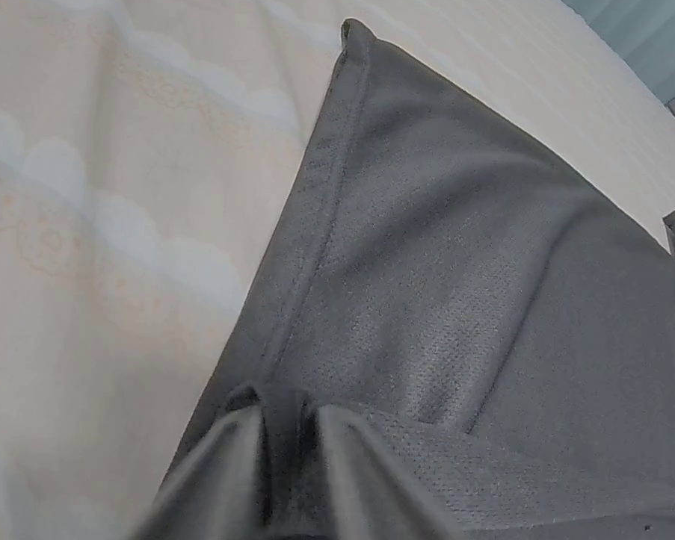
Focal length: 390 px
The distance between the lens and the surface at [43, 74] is 10.2cm.
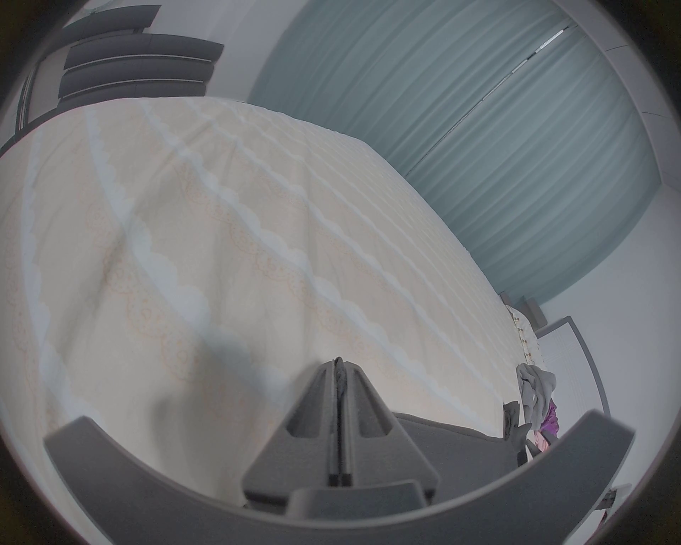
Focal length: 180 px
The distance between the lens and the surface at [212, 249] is 9.9cm.
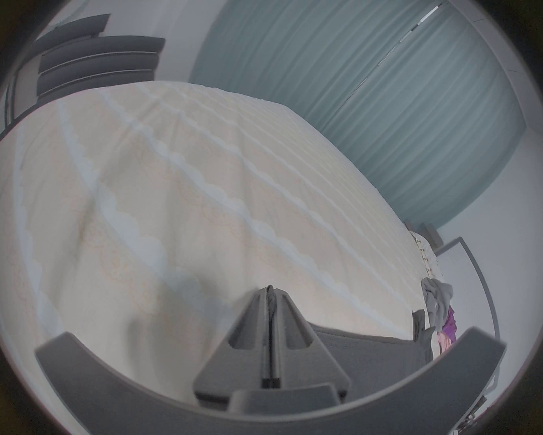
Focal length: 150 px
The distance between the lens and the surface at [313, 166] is 32.3cm.
